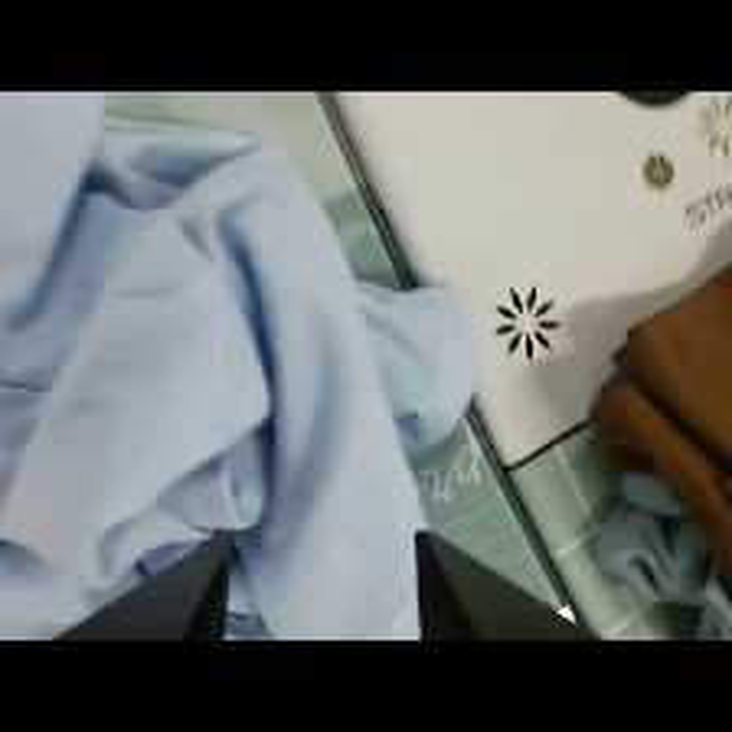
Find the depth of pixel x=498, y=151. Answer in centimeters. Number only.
39
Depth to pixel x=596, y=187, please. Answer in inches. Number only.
16
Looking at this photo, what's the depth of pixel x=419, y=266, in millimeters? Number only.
378
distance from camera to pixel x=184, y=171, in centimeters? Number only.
33
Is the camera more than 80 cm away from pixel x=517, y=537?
no
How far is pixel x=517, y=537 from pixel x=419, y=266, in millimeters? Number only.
151
